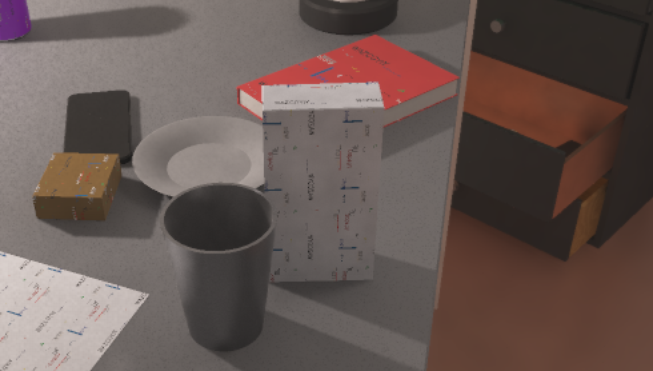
<question>Give the depth of the box at pixel (x=77, y=186) relative to the camera.</question>
<answer>84.1 cm</answer>
<question>Give the depth of the phone at pixel (x=99, y=124) relative to the camera.</question>
<answer>97.0 cm</answer>
<question>Give the depth of pixel (x=157, y=300) relative to the camera.</question>
<answer>75.2 cm</answer>
